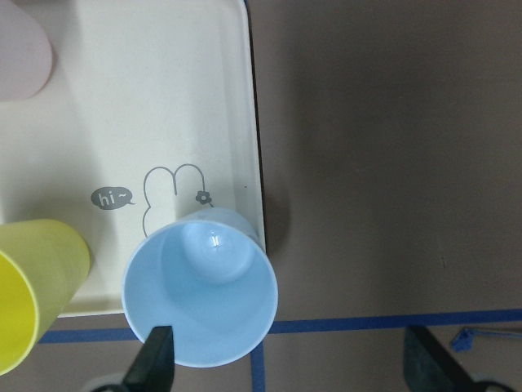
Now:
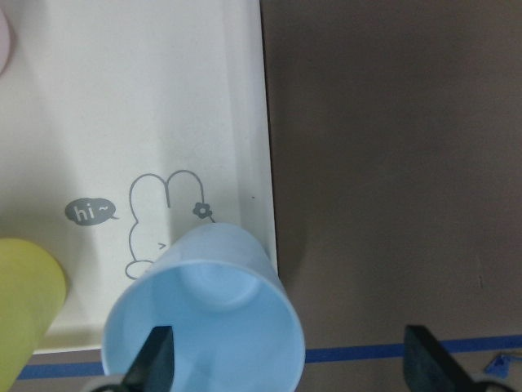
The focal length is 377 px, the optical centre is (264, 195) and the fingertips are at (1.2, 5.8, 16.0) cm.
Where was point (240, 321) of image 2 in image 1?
[233, 289]
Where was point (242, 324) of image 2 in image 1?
[235, 291]
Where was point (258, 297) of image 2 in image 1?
[249, 270]
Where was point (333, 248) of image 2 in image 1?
[313, 230]
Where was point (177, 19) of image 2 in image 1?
[184, 42]
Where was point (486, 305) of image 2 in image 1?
[449, 283]
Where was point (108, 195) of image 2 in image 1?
[126, 184]
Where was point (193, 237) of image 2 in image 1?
[195, 216]
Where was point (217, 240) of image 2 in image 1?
[214, 221]
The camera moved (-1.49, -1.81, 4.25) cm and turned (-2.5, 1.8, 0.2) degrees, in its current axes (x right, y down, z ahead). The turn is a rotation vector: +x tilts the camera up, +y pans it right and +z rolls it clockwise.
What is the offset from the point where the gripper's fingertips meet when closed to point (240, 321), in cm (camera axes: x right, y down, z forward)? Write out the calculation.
Match in image 1: (233, 289)
Lens distortion: small
Corrected for the turn = (233, 289) rotated by (2.5, -1.8, -0.2) degrees = (222, 272)
Parallax in y = 272 − 321 = -49 px
Pixels from centre = 272 − 195 = 77 px
Depth = (focal length × move down − pixels from centre × move ahead) ÷ parallax = (377 × (-1.81) − 77 × 4.25) ÷ (-49) = (-682.37 − 327.25) ÷ (-49) = -1009.62 ÷ (-49) = 20.6 cm
Right of the camera = (x − centre x) × depth ÷ focal length = (240 − 264) × 20.6 ÷ 377 = -1.3 cm
Down from the camera = (y − centre y) × depth ÷ focal length = (321 − 195) × 20.6 ÷ 377 = 6.9 cm
Offset = (right, down, depth) − fingertips = (-1.3, 6.9, 20.6) − (1.2, 5.8, 16.0) = (-2.5, 1.1, 4.6) cm
Would the fingertips close on that exact spot? no
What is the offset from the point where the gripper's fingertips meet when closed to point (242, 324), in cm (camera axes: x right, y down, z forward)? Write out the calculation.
Match in image 1: (235, 291)
Lens distortion: small
Corrected for the turn = (235, 291) rotated by (2.5, -1.8, -0.2) degrees = (224, 274)
Parallax in y = 274 − 324 = -50 px
Pixels from centre = 274 − 195 = 79 px
Depth = (focal length × move down − pixels from centre × move ahead) ÷ parallax = (377 × (-1.81) − 79 × 4.25) ÷ (-50) = (-682.37 − 335.75) ÷ (-50) = -1018.12 ÷ (-50) = 20.4 cm
Right of the camera = (x − centre x) × depth ÷ focal length = (242 − 264) × 20.4 ÷ 377 = -1.2 cm
Down from the camera = (y − centre y) × depth ÷ focal length = (324 − 195) × 20.4 ÷ 377 = 7.0 cm
Offset = (right, down, depth) − fingertips = (-1.2, 7.0, 20.4) − (1.2, 5.8, 16.0) = (-2.4, 1.2, 4.4) cm
Would the fingertips close on that exact spot? no
